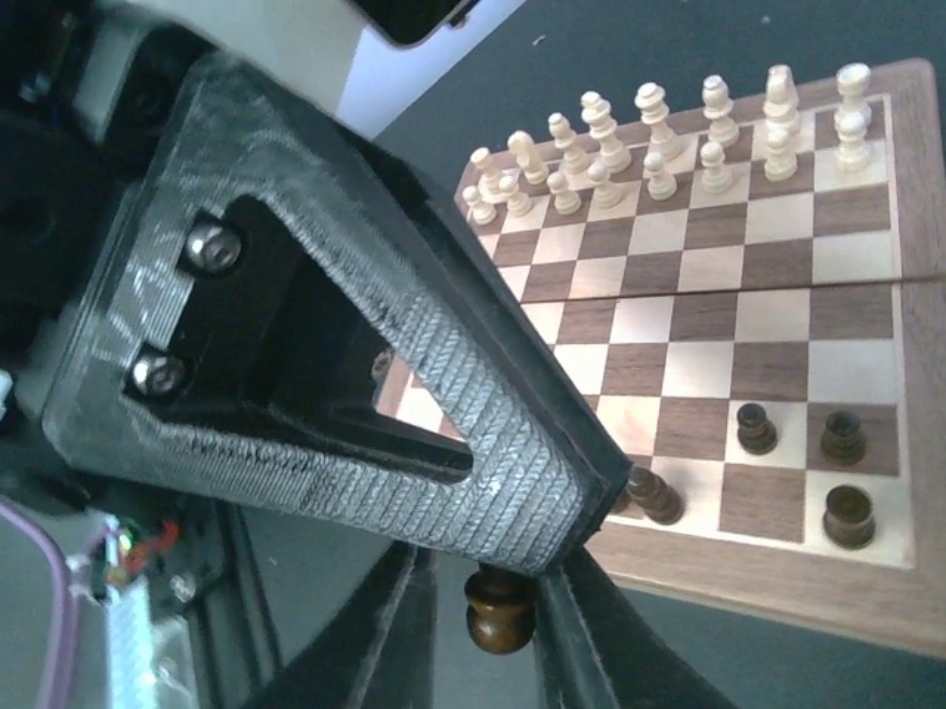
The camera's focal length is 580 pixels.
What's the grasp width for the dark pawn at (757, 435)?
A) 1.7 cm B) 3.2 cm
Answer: A
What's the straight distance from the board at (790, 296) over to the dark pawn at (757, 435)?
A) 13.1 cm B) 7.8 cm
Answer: B
